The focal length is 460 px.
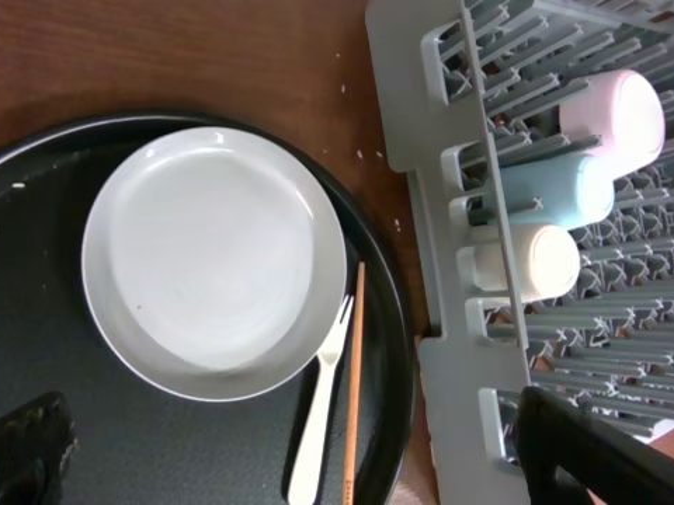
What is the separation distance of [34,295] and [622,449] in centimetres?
29.4

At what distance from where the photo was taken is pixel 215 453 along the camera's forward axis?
307 mm

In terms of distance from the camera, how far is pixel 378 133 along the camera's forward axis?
42.2 centimetres

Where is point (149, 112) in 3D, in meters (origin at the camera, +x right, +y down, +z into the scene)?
(-0.125, -0.093, 0.293)

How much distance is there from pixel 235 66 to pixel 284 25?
6.5cm

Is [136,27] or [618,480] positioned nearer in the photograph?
[618,480]

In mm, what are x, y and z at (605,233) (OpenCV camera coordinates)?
(318, -23, 567)

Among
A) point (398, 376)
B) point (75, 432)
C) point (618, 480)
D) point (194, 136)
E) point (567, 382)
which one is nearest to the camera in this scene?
point (618, 480)

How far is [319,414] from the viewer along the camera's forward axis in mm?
345

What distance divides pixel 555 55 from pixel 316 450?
1.597 ft

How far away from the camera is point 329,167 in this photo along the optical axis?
38.9 centimetres

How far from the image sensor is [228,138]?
321 millimetres

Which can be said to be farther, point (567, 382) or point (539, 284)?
point (567, 382)

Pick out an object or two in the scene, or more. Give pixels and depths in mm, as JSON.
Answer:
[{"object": "light blue cup", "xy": [556, 190], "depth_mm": 391}]

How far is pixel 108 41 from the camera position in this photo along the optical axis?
11.97 inches

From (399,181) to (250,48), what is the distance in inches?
6.84

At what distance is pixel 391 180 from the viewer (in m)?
0.423

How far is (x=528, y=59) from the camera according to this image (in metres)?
0.492
